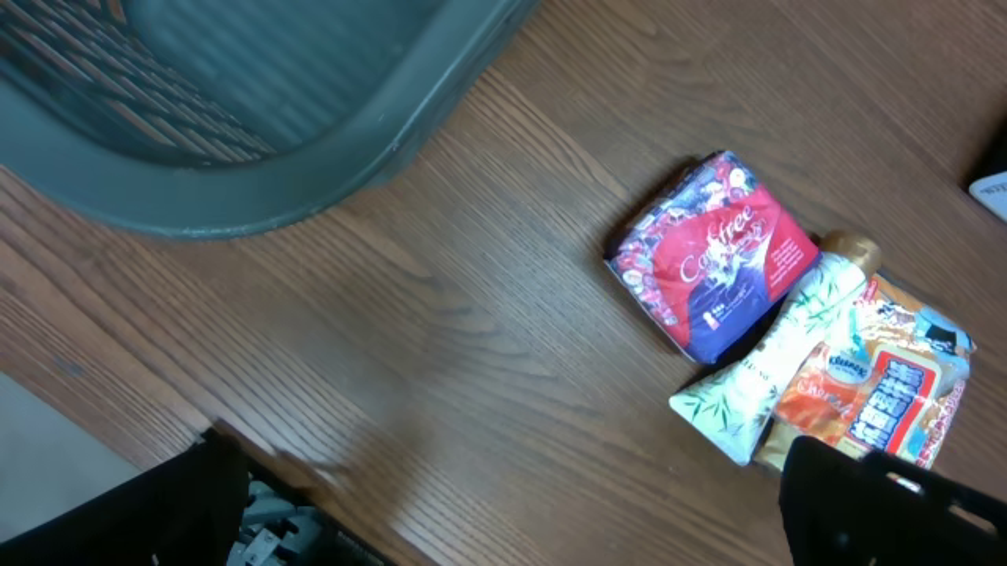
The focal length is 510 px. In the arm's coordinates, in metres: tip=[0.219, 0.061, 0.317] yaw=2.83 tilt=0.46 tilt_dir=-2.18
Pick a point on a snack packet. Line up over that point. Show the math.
Snack packet: pixel (715, 252)
Going straight down, the gripper lands at: (449, 317)
Error right in the picture ≈ 0.196 m
Error up in the picture ≈ 0.054 m
Picture right, in the arm's axes = (cos(yaw), sin(yaw)) = (cos(2.83), sin(2.83)) = (-0.952, 0.307)
Picture up, in the arm's axes = (-sin(yaw), cos(yaw)) = (-0.307, -0.952)
Move = error right × picture right + error up × picture up = 0.196 × (-0.952, 0.307) + 0.054 × (-0.307, -0.952) = (-0.203, 0.009) m
New position = tip + move = (0.219, 0.061) + (-0.203, 0.009) = (0.016, 0.070) m
Length of the move = √((-0.203)² + 0.009²) = 0.203 m
Lined up to begin with (within 0.02 m)? 0.203 ≥ 0.02, so no
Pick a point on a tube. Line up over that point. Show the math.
Tube: pixel (726, 403)
Going straight down, the gripper lands at: (449, 317)
Error right in the picture ≈ 0.220 m
Error up in the picture ≈ -0.067 m
Picture right, in the arm's axes = (cos(yaw), sin(yaw)) = (cos(2.83), sin(2.83)) = (-0.952, 0.307)
Picture up, in the arm's axes = (-sin(yaw), cos(yaw)) = (-0.307, -0.952)
Move = error right × picture right + error up × picture up = 0.220 × (-0.952, 0.307) + (-0.067) × (-0.307, -0.952) = (-0.189, 0.131) m
New position = tip + move = (0.219, 0.061) + (-0.189, 0.131) = (0.030, 0.192) m
Length of the move = √((-0.189)² + 0.131²) = 0.230 m
Lined up to begin with (within 0.02 m)? 0.230 ≥ 0.02, so no
